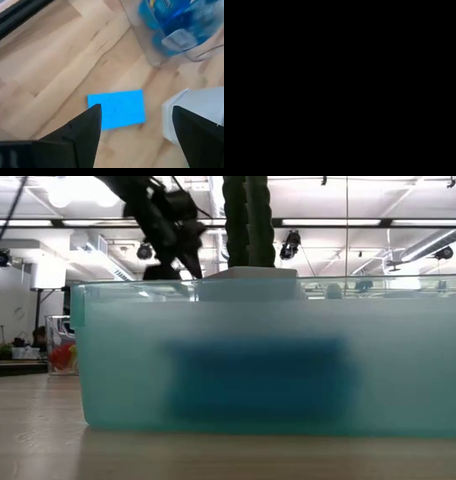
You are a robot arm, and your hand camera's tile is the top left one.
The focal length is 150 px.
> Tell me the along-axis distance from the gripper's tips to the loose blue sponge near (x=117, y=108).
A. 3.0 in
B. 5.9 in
B
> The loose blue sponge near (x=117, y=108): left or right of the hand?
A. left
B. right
A
